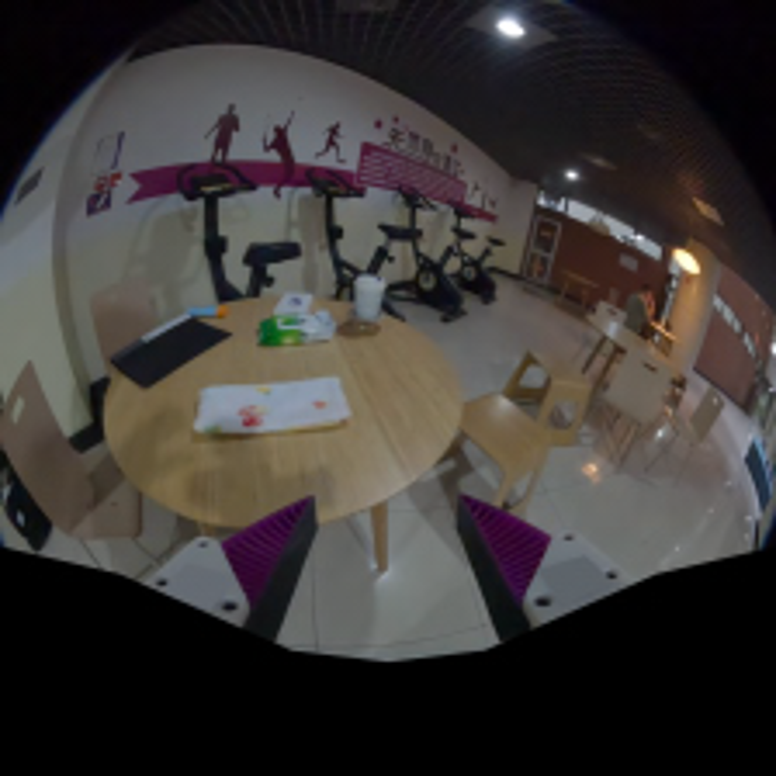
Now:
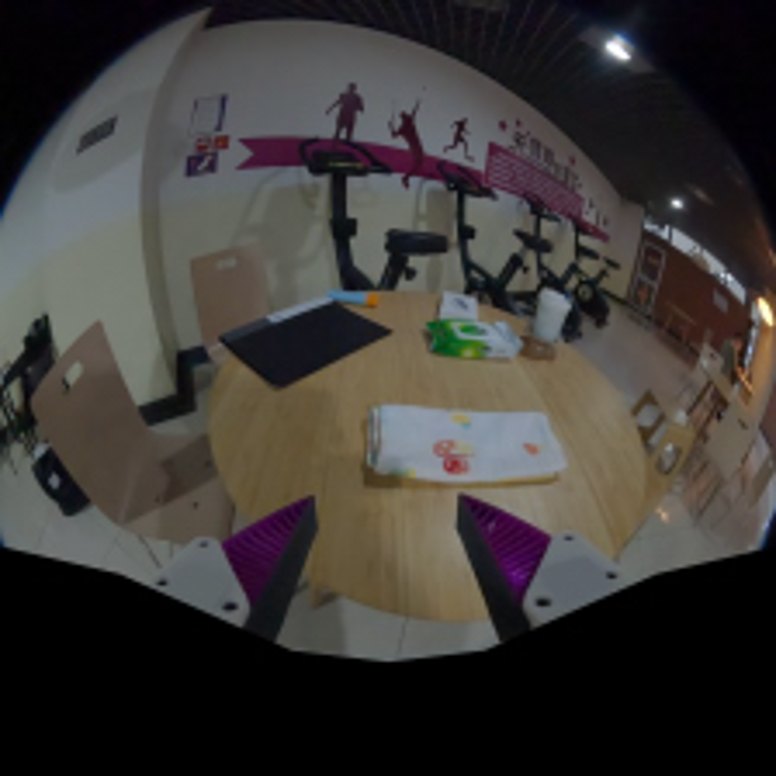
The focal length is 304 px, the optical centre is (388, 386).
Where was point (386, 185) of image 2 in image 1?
[259, 198]
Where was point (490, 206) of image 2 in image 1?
[360, 204]
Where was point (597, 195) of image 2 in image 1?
[483, 179]
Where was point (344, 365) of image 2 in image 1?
[190, 365]
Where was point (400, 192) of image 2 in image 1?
[272, 203]
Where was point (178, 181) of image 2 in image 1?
[80, 222]
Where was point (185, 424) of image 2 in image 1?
[101, 445]
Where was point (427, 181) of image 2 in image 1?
[298, 189]
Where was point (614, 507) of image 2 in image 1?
[409, 445]
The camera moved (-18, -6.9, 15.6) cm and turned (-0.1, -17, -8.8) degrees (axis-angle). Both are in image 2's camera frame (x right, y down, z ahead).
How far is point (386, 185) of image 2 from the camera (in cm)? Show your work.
Match in image 1: (259, 198)
Lens distortion: too large to triangulate
Depth by eye ≈ 194.7 cm
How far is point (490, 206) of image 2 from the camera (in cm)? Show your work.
Match in image 1: (360, 204)
Lens distortion: too large to triangulate
Depth by eye ≈ 256.3 cm
